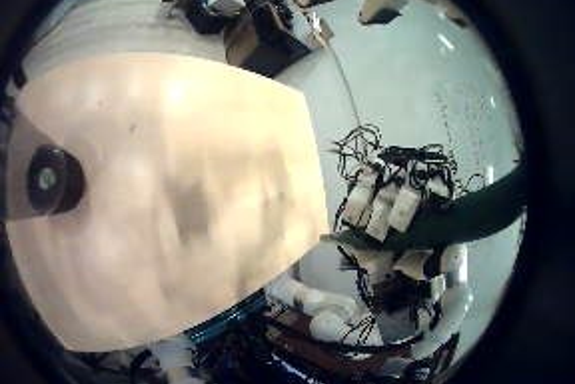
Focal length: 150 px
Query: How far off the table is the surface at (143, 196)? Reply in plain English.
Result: Measured up from the table, the surface at (143, 196) is at 0 millimetres.
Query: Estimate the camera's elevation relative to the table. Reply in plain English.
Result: The camera is 359 millimetres above the table.
